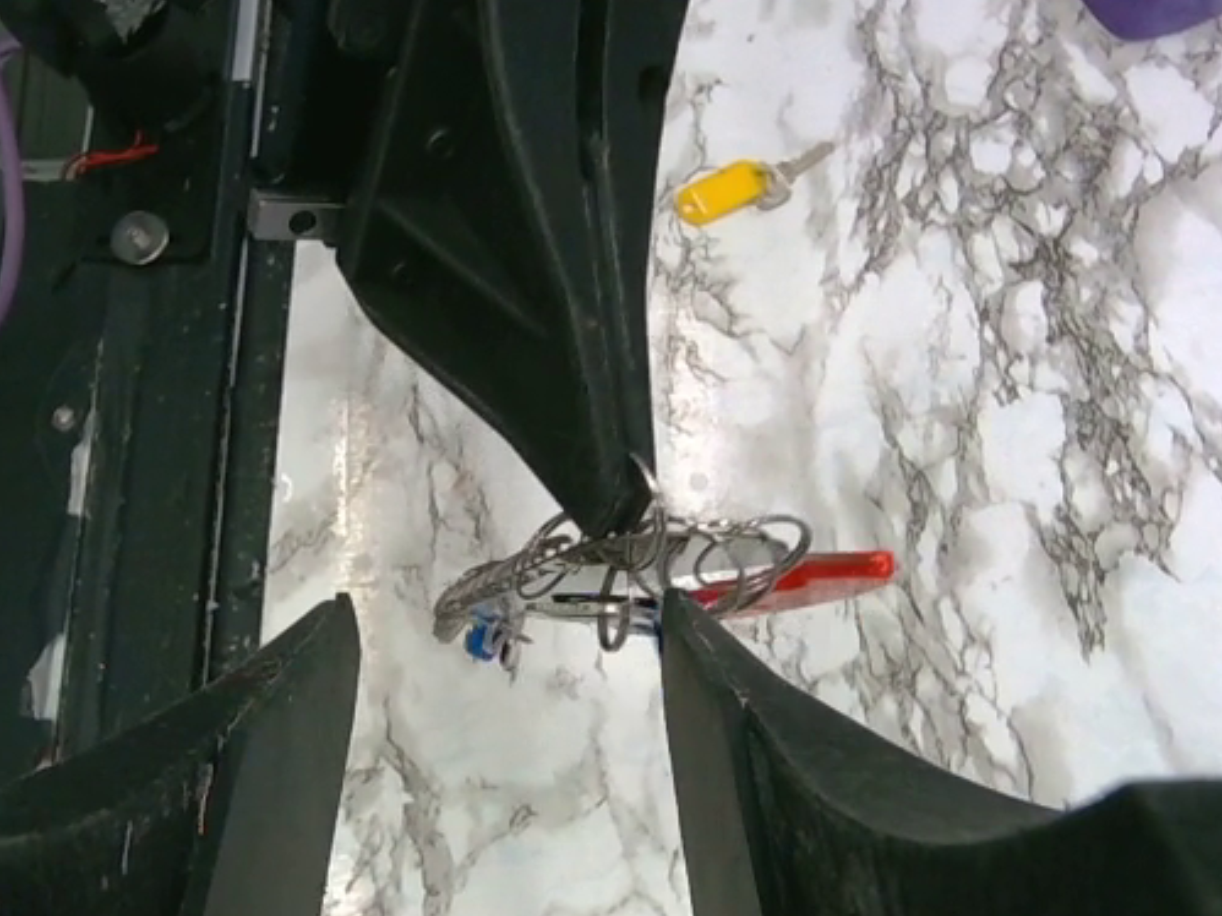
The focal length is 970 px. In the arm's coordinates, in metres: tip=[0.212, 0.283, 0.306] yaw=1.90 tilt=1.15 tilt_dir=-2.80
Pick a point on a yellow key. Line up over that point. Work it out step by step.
Yellow key: pixel (733, 187)
Spot straight below the gripper: (547, 719)
Gap right in the image ≈ 0.097 m
Gap up in the image ≈ 0.263 m
Image right, in the arm's axes = (cos(yaw), sin(yaw)) = (cos(1.90), sin(1.90)) = (-0.323, 0.946)
Image up, in the arm's axes = (-sin(yaw), cos(yaw)) = (-0.946, -0.323)
Move = gap right * image right + gap up * image up = 0.097 * (-0.323, 0.946) + 0.263 * (-0.946, -0.323) = (-0.280, 0.007) m
Goal = tip + move = (0.212, 0.283) + (-0.280, 0.007) = (-0.068, 0.290) m
Length of the move = sqrt((-0.280)^2 + 0.007^2) = 0.280 m
Lined up before the move (within 0.02 m)? 0.280 >= 0.02, so no
